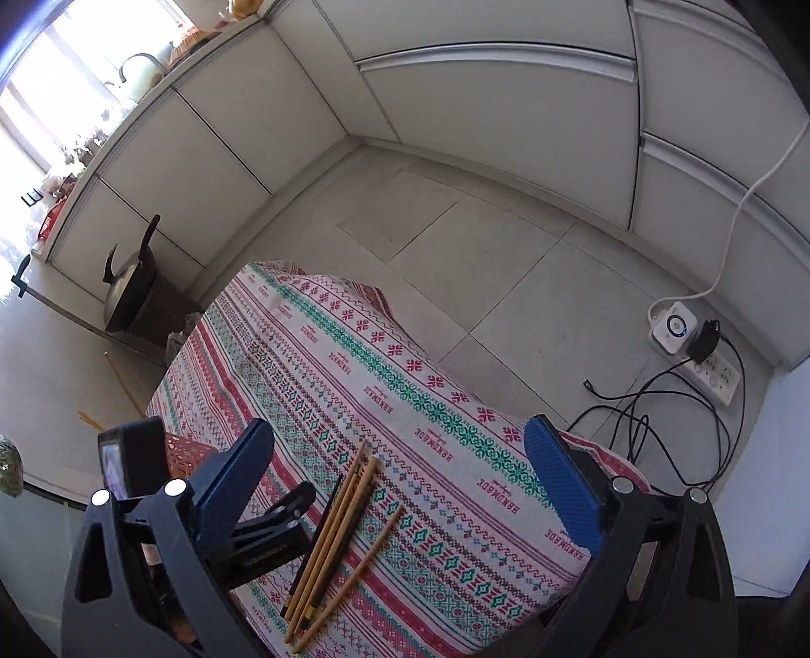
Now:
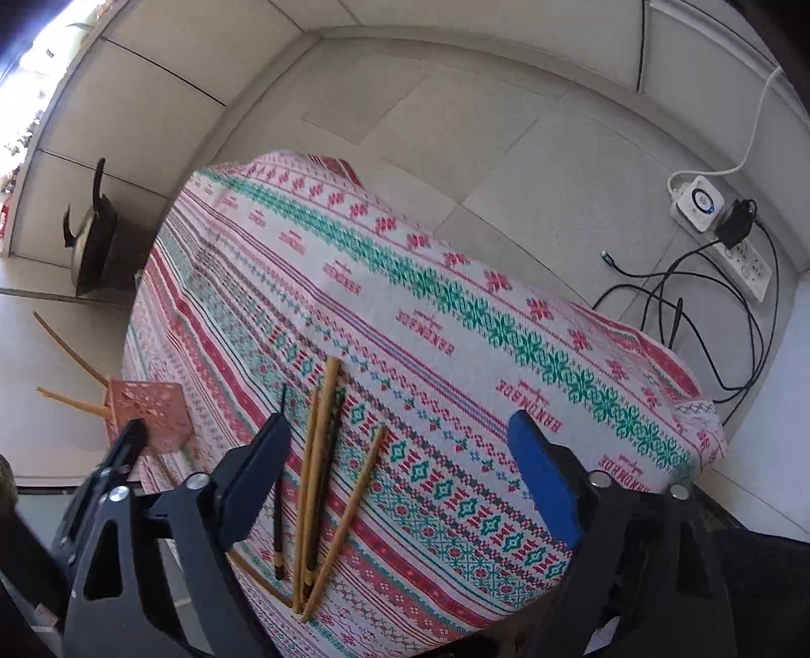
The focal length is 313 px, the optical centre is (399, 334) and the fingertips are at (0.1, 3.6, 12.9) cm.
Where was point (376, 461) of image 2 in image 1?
[390, 528]
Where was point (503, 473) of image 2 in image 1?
[478, 539]
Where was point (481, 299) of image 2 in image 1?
[473, 426]
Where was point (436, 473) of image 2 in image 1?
[431, 537]
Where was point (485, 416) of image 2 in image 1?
[468, 501]
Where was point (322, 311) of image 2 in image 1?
[360, 420]
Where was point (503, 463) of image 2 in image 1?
[479, 533]
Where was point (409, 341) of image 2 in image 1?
[422, 449]
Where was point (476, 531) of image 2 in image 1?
[456, 580]
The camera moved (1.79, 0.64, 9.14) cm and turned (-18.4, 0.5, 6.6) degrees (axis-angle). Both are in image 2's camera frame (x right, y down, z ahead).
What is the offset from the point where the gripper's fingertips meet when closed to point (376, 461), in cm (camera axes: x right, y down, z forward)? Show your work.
Same point in image 1: (390, 528)
Lens distortion: too large to triangulate
Depth by eye ≈ 18.5 cm
Right of the camera ≈ -1.5 cm
Down from the camera ≈ 7.9 cm
Offset = (right, down, depth) - fingertips = (-1.5, 7.9, 18.5) - (0.1, 3.6, 12.9) = (-1.6, 4.3, 5.6) cm
Would the fingertips close on that exact spot? no
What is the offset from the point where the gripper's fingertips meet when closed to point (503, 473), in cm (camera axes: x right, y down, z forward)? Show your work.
Same point in image 1: (478, 539)
Lens distortion: too large to triangulate
Depth by eye ≈ 15.0 cm
Right of the camera ≈ 5.6 cm
Down from the camera ≈ 7.5 cm
Offset = (right, down, depth) - fingertips = (5.6, 7.5, 15.0) - (0.1, 3.6, 12.9) = (5.5, 3.9, 2.1) cm
Would the fingertips close on that exact spot? no
